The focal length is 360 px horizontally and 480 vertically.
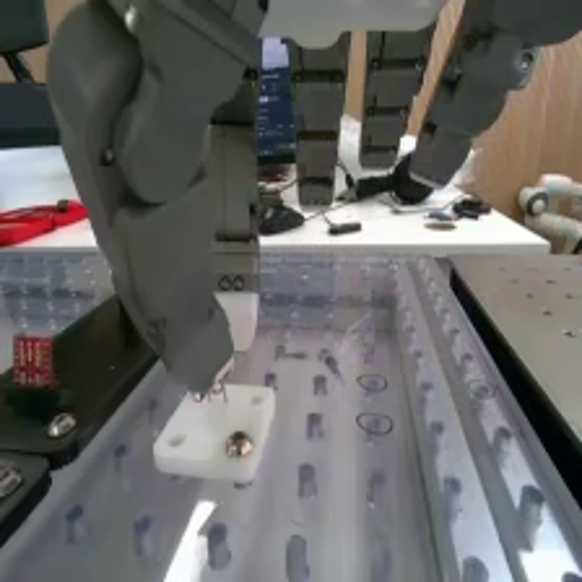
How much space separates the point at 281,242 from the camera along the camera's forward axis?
657 millimetres

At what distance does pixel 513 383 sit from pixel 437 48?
2334 mm

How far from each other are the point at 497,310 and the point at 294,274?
155 mm

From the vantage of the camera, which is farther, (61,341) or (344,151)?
(344,151)

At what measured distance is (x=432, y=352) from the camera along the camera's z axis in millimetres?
193

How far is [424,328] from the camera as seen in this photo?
21.6 centimetres

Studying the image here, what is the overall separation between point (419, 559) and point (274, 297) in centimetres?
18.4

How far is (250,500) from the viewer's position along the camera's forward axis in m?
0.122

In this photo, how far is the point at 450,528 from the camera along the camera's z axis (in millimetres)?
110

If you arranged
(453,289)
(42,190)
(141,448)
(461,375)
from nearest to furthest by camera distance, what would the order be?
(141,448) → (461,375) → (453,289) → (42,190)

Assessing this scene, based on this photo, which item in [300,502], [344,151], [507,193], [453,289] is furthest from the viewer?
[507,193]

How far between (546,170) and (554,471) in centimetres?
276.8

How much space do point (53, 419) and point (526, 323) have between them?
0.253m

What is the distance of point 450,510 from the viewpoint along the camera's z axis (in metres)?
0.115

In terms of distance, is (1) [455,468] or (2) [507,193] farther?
(2) [507,193]

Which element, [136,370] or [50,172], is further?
[50,172]

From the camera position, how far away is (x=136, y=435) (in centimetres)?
15.0

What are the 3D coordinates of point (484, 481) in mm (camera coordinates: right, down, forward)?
(66, 50, 123)

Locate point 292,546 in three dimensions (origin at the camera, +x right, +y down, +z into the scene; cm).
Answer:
(-0.1, 5.9, 10.8)

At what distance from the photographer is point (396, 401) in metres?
0.163

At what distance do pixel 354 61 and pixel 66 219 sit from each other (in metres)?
2.157

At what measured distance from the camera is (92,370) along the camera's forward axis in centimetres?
18.0

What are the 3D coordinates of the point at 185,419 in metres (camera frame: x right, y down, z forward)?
(-0.044, 0.040, 0.144)
